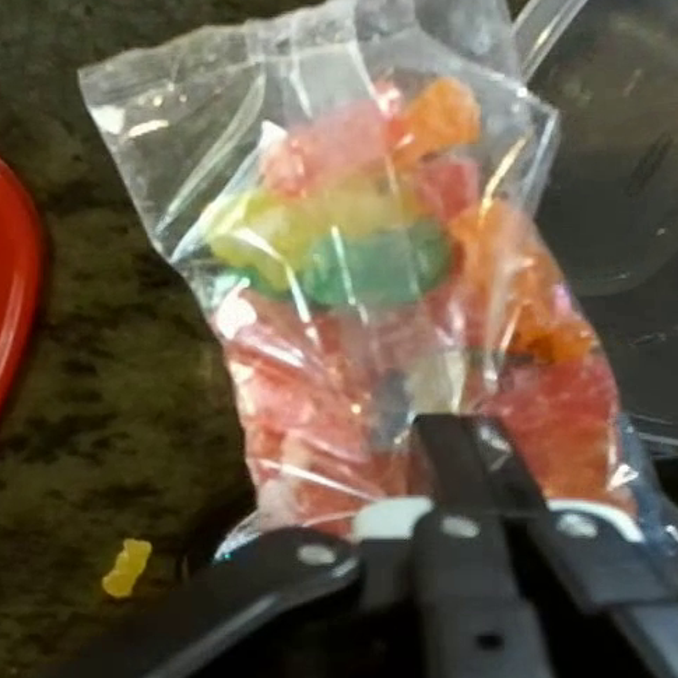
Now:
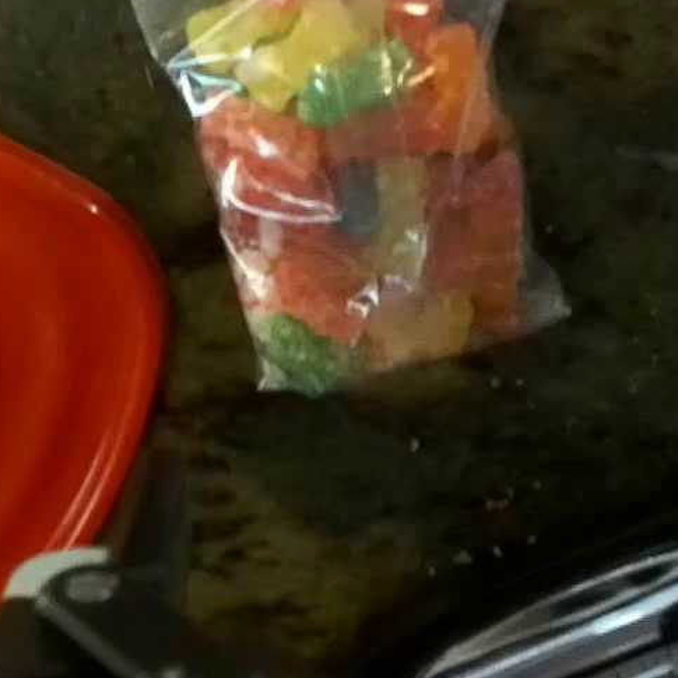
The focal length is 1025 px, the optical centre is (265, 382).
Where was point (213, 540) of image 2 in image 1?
[85, 431]
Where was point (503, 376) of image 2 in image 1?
hidden
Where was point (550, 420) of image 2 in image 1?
hidden
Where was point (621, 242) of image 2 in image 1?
hidden
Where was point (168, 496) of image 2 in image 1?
on the gripper
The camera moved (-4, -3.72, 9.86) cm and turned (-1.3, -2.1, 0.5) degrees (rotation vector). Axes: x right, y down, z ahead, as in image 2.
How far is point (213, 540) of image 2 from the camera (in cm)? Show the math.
Same point in image 1: (85, 431)
Lens distortion: small
Without the rotation = (85, 431) rotated by (1.3, 2.1, -0.5) degrees = (124, 409)
Parallax in y = 409 - 540 = -131 px
Pixels from centre = 409 - 382 = 27 px
Depth = (focal length * move down - pixels from centre * move ahead) / parallax = (1025 * (-3.72) - 27 * 9.86) / (-131) = (-3813 - 266.22) / (-131) = -4079.22 / (-131) = 31.1 cm
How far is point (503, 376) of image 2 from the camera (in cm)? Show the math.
Same point in image 1: hidden, so can't triangulate
Depth by eye ~ 29.5 cm
